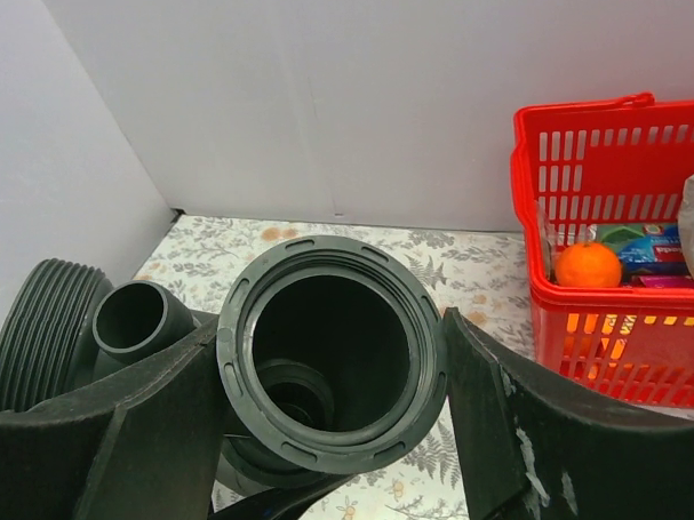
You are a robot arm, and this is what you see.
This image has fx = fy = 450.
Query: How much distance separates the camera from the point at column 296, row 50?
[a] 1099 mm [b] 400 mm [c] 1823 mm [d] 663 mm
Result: d
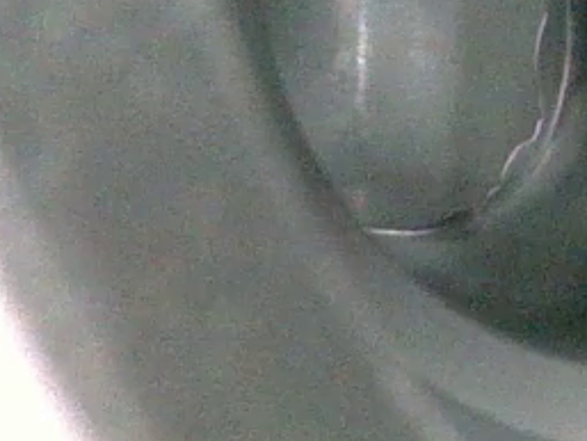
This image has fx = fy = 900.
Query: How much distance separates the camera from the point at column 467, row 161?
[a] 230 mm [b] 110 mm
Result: b
